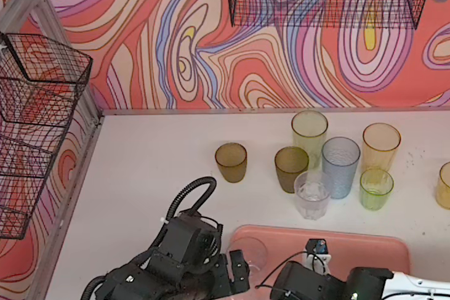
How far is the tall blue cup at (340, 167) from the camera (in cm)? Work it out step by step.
Endpoints: (340, 135), (340, 199)
Actual size ≈ 15.0 cm
Apparent size = 199 − 135 = 64 px
Focal length ≈ 450 px
Distance from the camera = focal length × actual size ÷ apparent size = 450 × 15.0 ÷ 64 = 105.5 cm
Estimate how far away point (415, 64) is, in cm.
116.8
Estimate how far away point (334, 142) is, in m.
0.984
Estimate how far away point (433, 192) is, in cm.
106.9
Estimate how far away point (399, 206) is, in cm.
104.1
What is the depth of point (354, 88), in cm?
122.5
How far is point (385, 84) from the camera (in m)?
1.212
